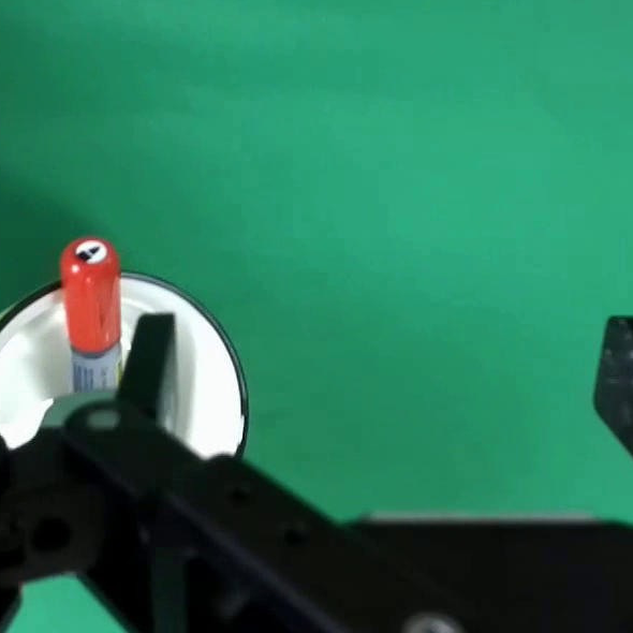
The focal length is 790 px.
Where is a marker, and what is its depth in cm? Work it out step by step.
Position in the image: (91, 269)
Endpoints: (66, 316), (120, 311)
Size in pixels = sqrt((120 - 66)^2 + (316 - 311)^2) = 54 px
Actual size: about 1.6 cm
Distance = focal length * actual size / size in pixels = 790 * 1.6 / 54 = 23.4 cm
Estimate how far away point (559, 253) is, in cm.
44.5
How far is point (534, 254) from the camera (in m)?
0.44
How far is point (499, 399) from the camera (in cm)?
42.2
